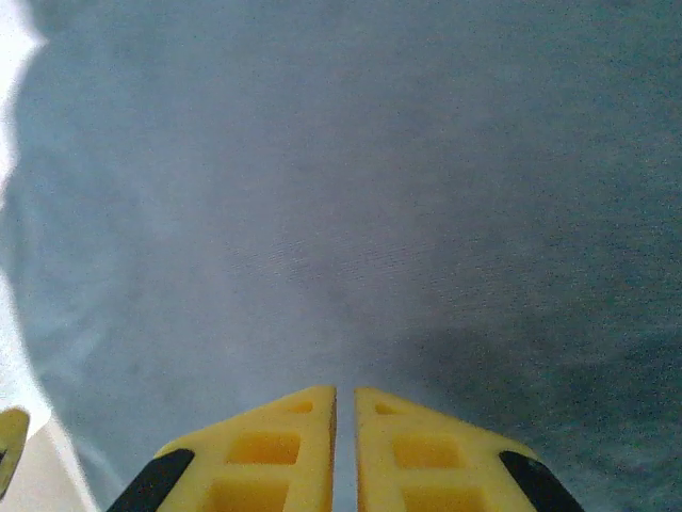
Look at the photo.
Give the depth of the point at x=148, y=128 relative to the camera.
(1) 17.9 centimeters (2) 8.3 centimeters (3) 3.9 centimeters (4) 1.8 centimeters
1
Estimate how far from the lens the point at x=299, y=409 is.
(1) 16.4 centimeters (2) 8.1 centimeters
2
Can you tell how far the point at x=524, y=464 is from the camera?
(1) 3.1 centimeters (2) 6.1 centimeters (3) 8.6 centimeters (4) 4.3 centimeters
2
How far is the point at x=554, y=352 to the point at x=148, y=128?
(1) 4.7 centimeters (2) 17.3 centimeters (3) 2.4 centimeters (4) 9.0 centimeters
2
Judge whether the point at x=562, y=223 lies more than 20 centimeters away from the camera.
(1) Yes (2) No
2
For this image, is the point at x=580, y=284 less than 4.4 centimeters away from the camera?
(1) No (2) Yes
1
